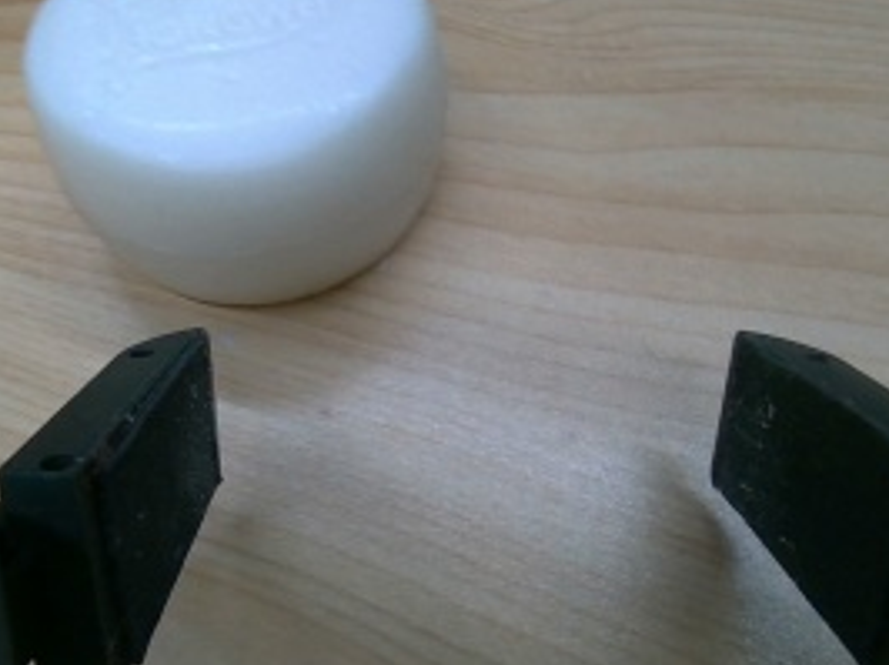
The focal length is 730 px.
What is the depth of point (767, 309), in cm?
12.4
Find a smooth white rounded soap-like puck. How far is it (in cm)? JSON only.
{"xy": [238, 88], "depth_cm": 10.2}
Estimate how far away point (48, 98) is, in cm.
10.4
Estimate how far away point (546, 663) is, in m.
0.098
